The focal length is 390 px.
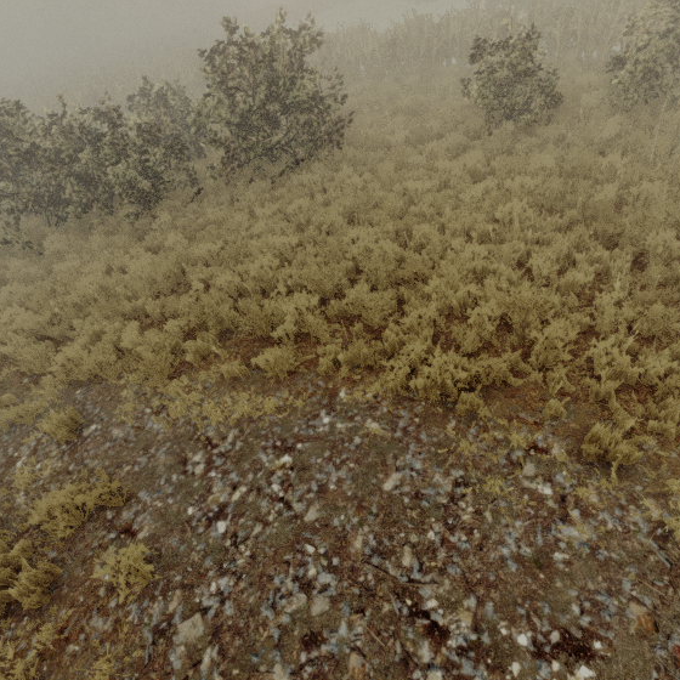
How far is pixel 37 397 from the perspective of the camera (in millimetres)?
6923

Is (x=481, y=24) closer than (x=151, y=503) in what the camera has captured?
No

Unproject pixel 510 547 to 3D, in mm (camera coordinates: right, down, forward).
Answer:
(1705, 2069, 3801)

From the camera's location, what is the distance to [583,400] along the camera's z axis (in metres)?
4.76

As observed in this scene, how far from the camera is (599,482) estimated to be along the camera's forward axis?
405cm

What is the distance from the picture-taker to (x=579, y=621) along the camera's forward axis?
10.8 feet

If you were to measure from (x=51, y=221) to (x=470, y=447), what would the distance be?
14.1 metres

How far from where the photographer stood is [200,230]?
10367mm

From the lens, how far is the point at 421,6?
34.7 meters

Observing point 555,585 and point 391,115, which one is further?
point 391,115

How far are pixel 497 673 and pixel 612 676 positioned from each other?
2.91 ft

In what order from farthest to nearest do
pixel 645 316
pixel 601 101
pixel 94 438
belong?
pixel 601 101
pixel 94 438
pixel 645 316

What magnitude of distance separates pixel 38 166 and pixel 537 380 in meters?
12.0

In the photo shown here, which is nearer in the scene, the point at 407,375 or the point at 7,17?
the point at 407,375

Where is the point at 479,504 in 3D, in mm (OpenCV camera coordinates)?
(1510, 1787, 4147)

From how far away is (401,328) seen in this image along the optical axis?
5976 millimetres

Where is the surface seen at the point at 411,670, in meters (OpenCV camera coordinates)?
(0.62, 2.87, 3.30)

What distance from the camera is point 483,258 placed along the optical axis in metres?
7.10

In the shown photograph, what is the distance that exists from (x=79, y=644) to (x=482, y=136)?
12.4m

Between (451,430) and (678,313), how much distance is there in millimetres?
3265

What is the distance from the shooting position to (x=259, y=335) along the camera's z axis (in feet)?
22.1

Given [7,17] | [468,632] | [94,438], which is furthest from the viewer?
[7,17]
